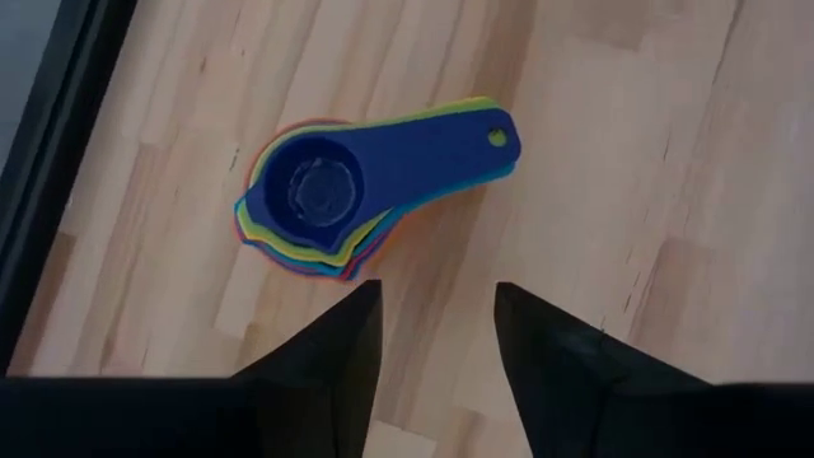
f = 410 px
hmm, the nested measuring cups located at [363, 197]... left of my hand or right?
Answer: left
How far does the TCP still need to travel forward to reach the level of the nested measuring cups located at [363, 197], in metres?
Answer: 0.091 metres
